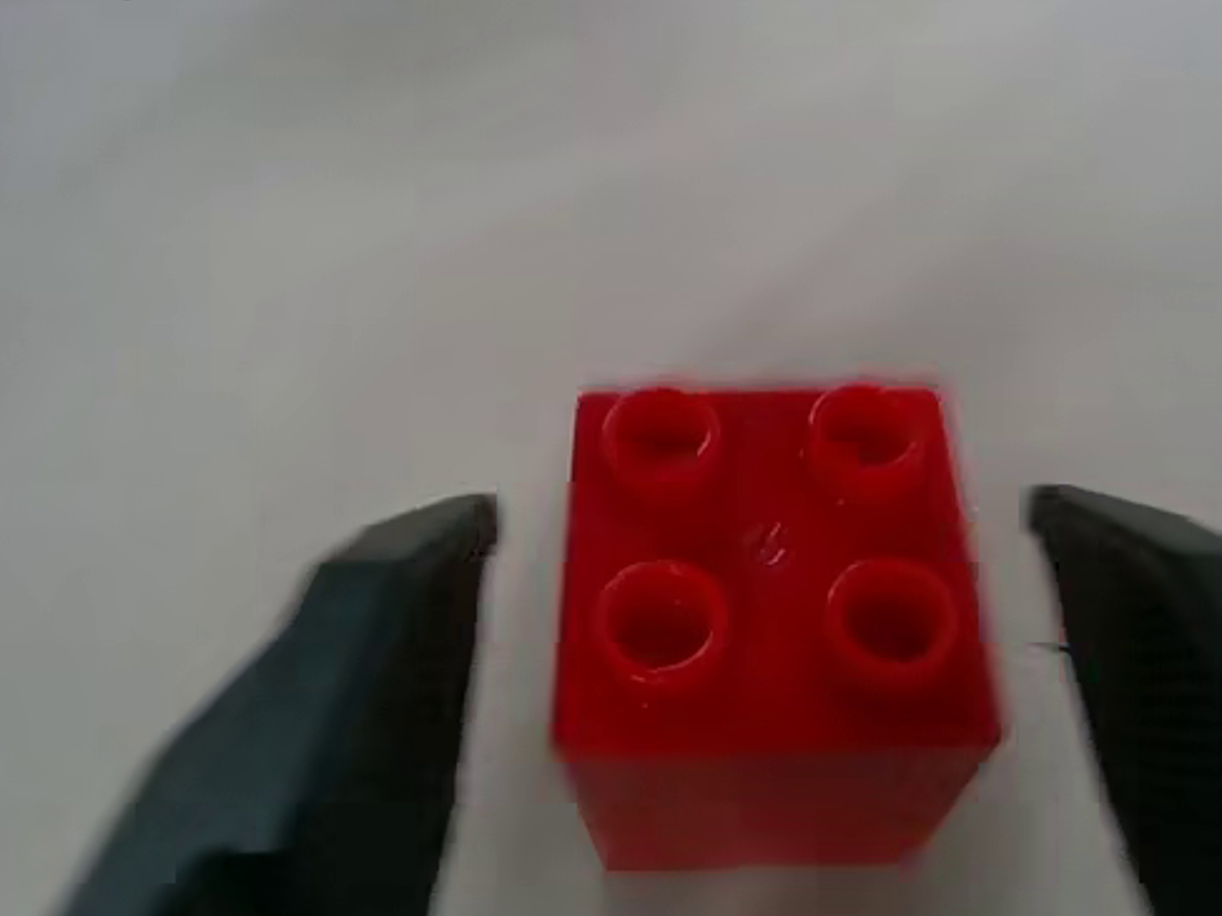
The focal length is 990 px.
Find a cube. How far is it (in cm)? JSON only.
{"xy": [776, 613], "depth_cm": 8.1}
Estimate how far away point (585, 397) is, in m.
0.09
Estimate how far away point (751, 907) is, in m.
0.10
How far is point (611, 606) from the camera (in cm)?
7.6
